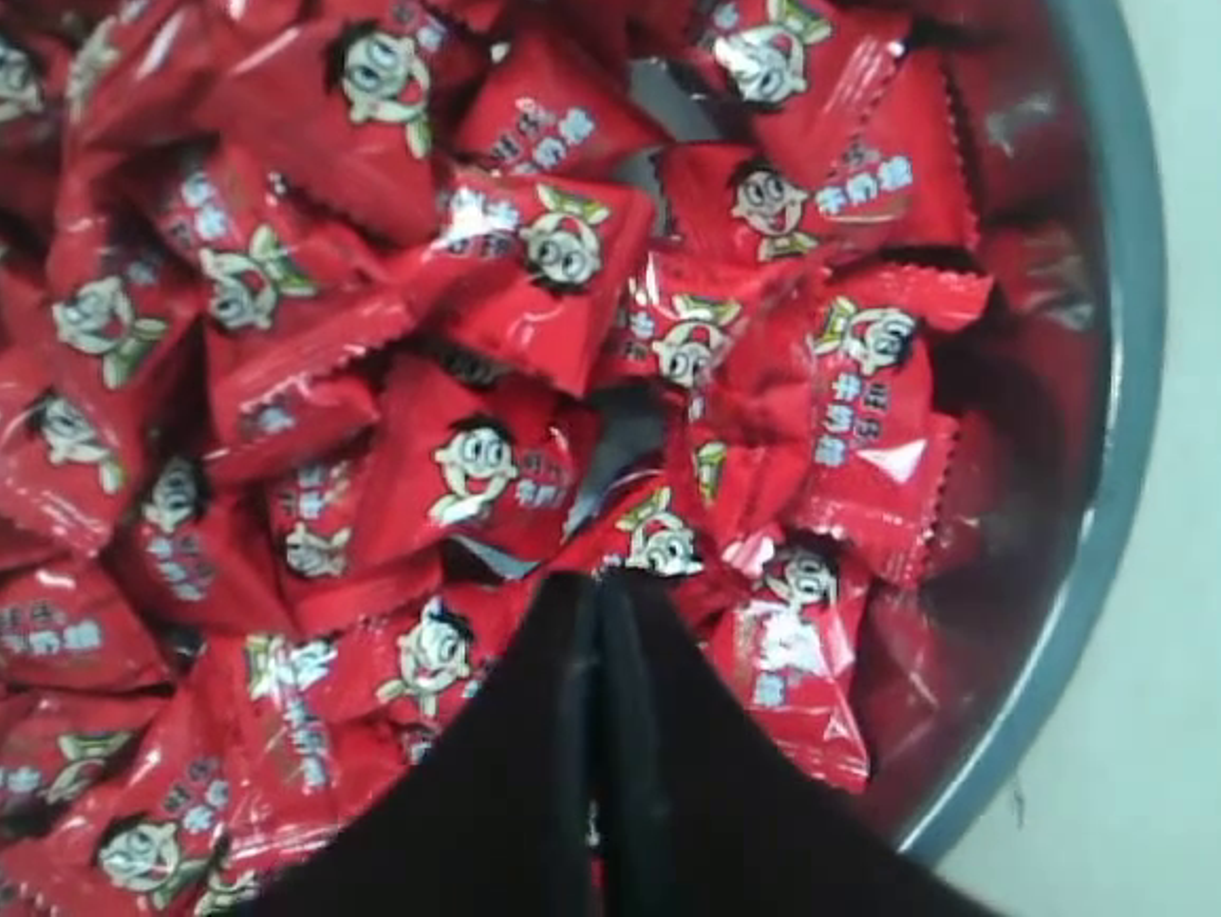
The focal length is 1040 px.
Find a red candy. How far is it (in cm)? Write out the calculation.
Pixel: (55, 622)
Edge pixels: (48, 564), (84, 690)
Size in the image = sqrt((84 - 48)**2 + (690 - 564)**2) = 131 px
Physical size ~ 2.0 cm
Depth = focal length * physical size / size in the image = 1040 * 2.0 / 131 = 15.9 cm
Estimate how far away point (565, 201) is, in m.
0.14
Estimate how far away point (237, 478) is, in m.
0.15
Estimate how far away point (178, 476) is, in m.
0.15
